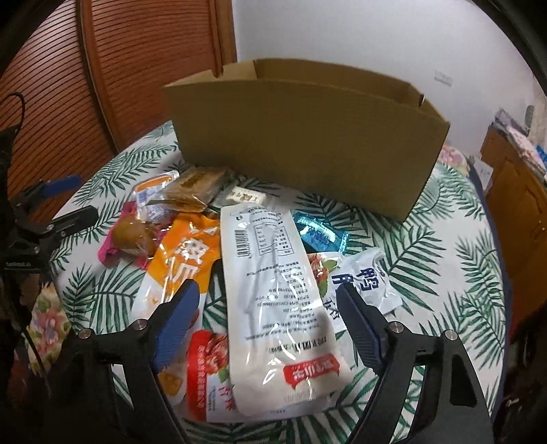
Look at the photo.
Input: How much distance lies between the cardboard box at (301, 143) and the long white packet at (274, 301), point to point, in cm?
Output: 14.3
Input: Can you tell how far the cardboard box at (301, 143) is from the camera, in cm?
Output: 18.9
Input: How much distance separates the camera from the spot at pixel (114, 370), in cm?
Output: 10.9
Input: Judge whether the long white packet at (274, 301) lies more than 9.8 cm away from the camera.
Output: yes
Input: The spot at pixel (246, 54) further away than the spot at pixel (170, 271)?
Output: yes
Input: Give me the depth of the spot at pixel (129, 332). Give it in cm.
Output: 6.4
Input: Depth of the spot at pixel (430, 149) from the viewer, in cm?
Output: 12.7
